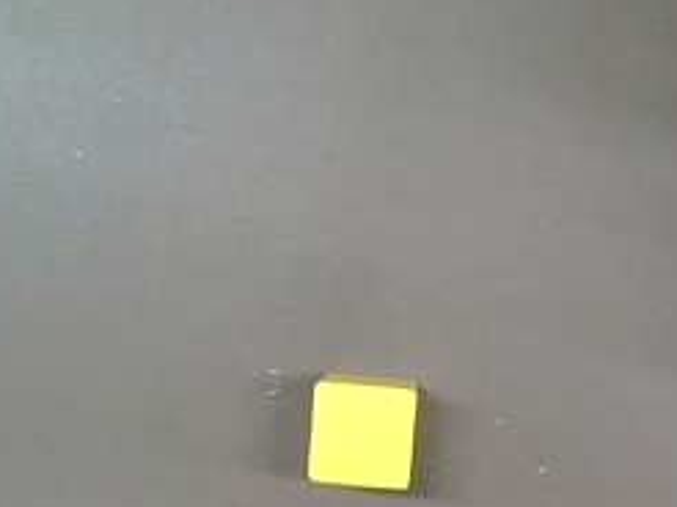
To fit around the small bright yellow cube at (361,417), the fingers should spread 5 cm.
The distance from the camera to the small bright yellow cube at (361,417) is 52 cm.
